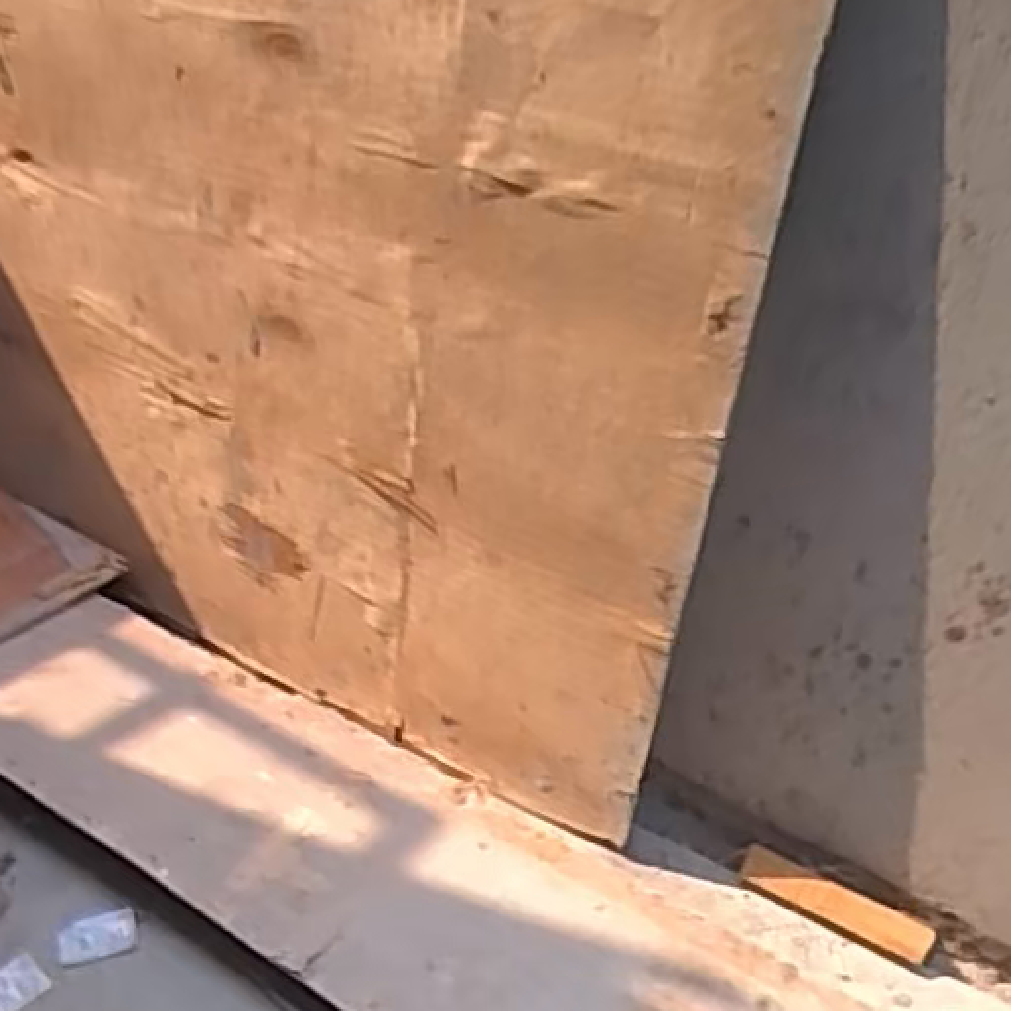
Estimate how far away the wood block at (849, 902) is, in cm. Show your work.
Endpoints: (741, 859), (934, 953)
True span ~ 26.4 cm
Apparent span = sqrt((934 - 741)**2 + (953 - 859)**2) = 215 px
Focal length ~ 1170 px
Distance = focal length * true span / apparent span = 1170 * 26.4 / 215 = 143.7 cm
